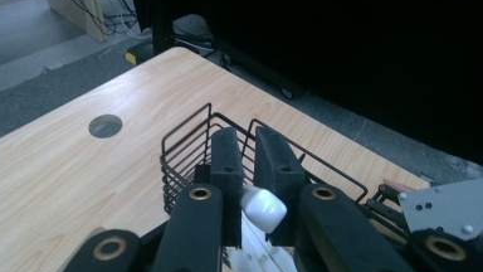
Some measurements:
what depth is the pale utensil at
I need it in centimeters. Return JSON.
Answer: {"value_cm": 7.7}
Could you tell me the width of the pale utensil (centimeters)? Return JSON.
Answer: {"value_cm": 1.3}
